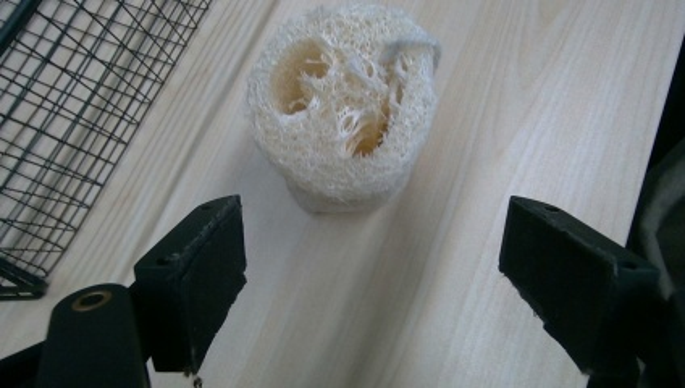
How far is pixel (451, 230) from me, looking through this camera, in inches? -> approx. 6.8 inches
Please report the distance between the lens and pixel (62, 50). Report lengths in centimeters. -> approx. 21.0 centimeters
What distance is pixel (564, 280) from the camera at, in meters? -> approx. 0.076 meters
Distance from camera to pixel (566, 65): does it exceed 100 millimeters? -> yes
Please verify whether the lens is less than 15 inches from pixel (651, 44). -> yes
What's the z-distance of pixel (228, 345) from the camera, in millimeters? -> approx. 169 millimeters
